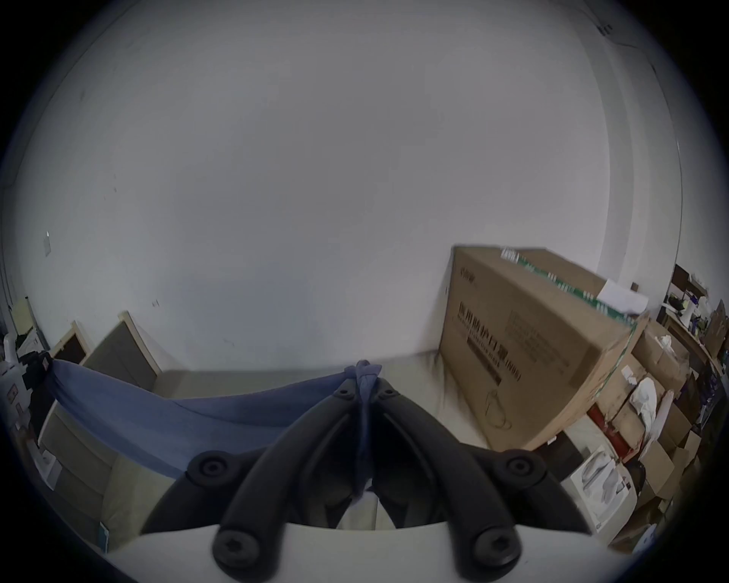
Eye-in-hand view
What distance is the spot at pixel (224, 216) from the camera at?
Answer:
22.5 inches
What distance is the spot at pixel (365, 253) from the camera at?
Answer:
27.8 inches
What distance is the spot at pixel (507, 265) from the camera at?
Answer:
22.5 inches
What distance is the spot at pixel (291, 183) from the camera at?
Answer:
22.5 inches
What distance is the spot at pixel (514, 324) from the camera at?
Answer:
18.2 inches
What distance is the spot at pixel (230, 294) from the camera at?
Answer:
27.2 inches
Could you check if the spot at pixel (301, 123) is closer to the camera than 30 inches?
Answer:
yes
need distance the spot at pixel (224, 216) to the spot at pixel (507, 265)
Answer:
35.8 inches
